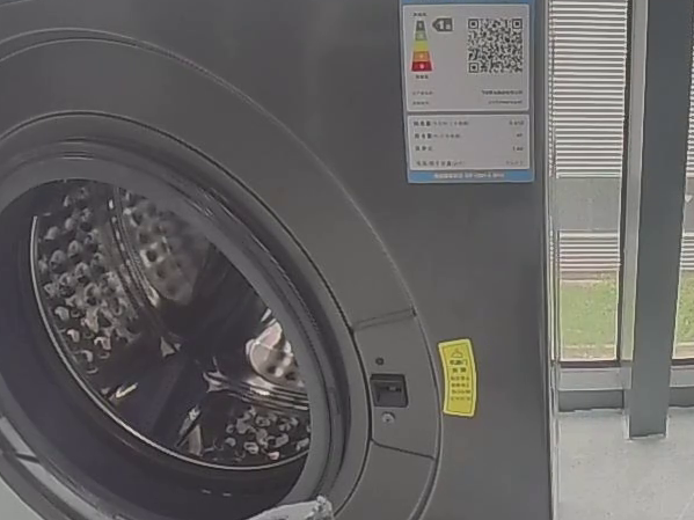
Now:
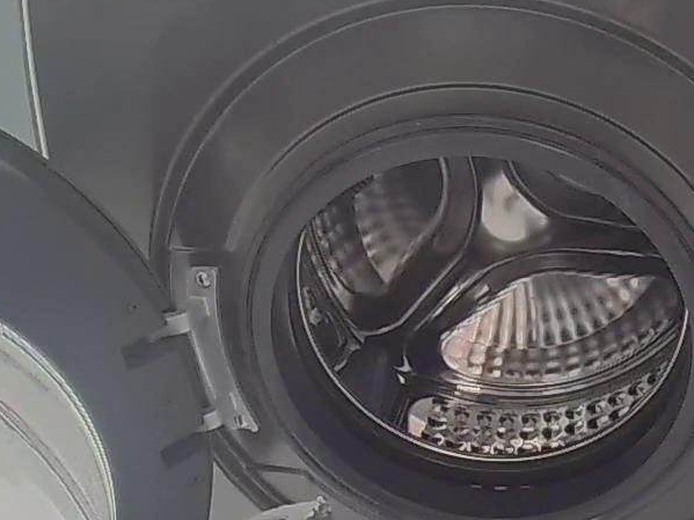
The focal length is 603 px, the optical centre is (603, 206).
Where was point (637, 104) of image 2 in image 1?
[192, 123]
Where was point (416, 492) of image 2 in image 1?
[128, 488]
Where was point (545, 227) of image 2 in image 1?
hidden
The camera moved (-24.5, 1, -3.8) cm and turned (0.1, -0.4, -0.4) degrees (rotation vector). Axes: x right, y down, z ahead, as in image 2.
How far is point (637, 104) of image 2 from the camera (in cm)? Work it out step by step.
In image 1: (192, 123)
Lens distortion: too large to triangulate
Depth ≈ 33.3 cm
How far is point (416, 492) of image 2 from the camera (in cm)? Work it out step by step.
In image 1: (128, 488)
Lens distortion: too large to triangulate
Depth ≈ 43.8 cm
